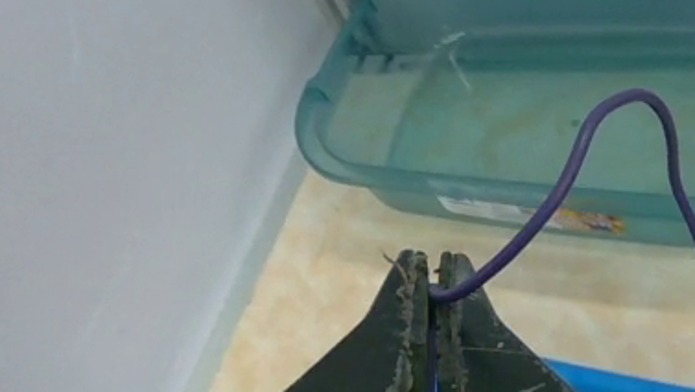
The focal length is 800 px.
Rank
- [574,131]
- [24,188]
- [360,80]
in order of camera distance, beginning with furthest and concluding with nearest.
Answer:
[360,80] > [574,131] > [24,188]

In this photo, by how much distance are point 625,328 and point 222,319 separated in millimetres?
298

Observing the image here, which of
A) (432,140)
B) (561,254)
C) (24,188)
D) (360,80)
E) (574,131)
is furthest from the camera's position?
(360,80)

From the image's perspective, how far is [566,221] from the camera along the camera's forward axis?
491 millimetres

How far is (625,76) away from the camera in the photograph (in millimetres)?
594

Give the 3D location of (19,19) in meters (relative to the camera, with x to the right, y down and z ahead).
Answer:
(-0.185, -0.101, 0.472)

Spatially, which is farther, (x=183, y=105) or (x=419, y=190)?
(x=183, y=105)

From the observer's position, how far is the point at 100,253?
1.763ft

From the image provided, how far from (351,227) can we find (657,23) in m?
0.285

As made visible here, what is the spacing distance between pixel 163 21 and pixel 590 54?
0.325 meters

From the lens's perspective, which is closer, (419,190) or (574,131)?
(419,190)

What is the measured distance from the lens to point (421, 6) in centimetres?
68.2

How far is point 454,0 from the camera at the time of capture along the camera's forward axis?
2.194 ft

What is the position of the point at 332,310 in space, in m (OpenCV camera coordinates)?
(-0.008, 0.081, 0.578)

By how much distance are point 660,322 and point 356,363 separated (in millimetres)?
428

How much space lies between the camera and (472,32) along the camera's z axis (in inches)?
26.58

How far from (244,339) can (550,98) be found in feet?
0.968

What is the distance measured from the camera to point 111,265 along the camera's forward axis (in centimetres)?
54.6

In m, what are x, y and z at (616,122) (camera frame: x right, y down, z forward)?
(0.200, -0.055, 0.571)

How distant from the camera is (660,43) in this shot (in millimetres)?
590

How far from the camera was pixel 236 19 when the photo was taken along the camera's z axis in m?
0.636

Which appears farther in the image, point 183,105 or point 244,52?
point 244,52

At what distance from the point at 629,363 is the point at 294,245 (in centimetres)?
27.3
